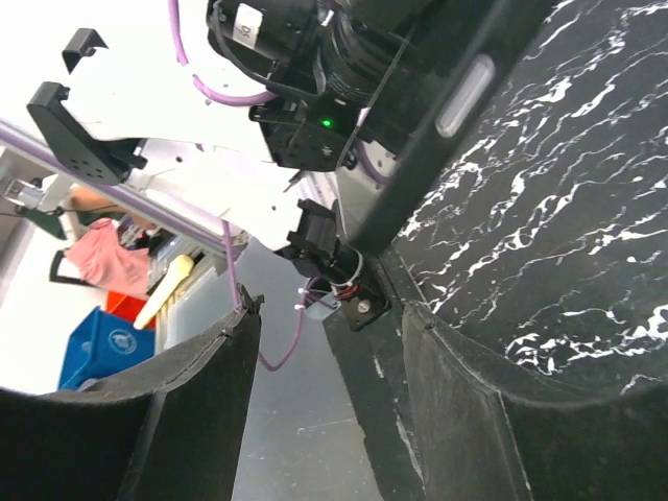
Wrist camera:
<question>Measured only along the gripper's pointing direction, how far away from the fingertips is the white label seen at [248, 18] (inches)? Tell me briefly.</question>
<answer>The white label seen at [248, 18]: 6.2 inches.</answer>
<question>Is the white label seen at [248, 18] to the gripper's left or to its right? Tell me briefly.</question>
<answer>Left.</answer>
